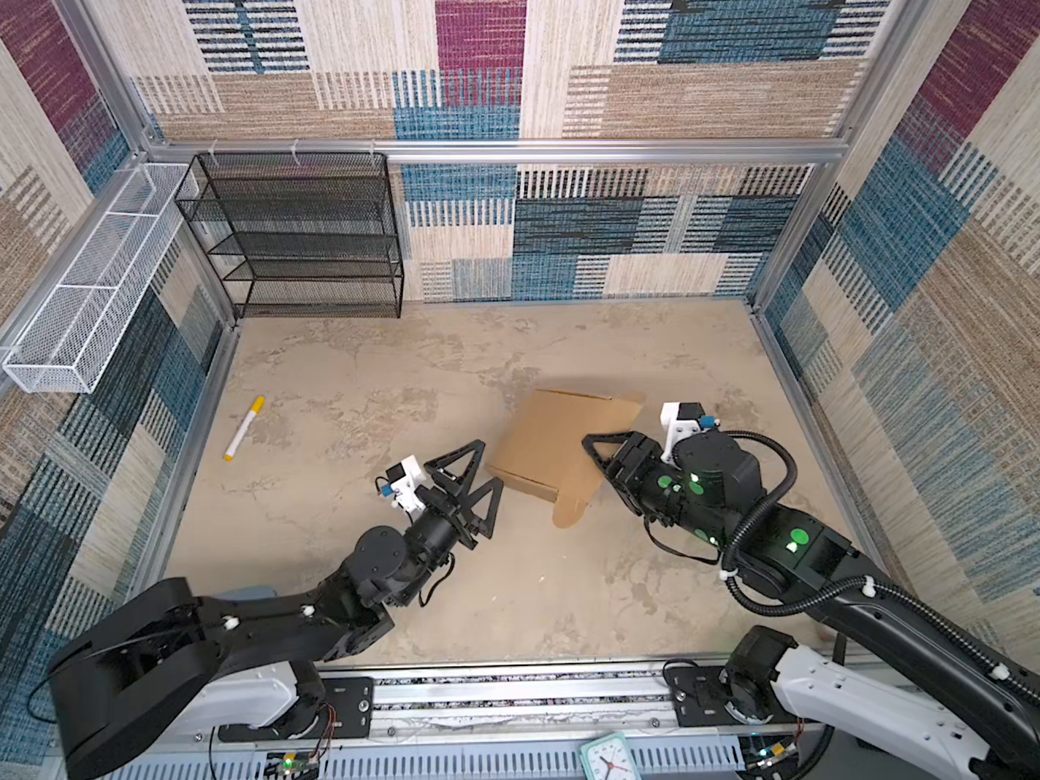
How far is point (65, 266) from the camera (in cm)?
74.1
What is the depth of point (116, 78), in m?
0.850
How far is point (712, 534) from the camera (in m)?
0.574
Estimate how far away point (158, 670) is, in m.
0.431
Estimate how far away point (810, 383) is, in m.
1.116
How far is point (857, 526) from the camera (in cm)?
96.8
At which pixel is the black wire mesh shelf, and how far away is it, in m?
(291, 234), 1.126 m
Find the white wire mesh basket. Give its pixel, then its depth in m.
(72, 339), 0.718 m
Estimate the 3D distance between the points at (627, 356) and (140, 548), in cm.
95.9
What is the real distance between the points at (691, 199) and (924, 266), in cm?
40.6
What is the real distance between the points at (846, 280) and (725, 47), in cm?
46.7
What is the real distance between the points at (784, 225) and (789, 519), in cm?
80.8
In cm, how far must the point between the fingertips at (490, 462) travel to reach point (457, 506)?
10.2
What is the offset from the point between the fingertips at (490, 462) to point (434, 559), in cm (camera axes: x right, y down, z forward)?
-6.9, 10.2, -7.8
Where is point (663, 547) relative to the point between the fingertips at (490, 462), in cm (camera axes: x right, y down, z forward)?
19.1, 7.2, -12.2
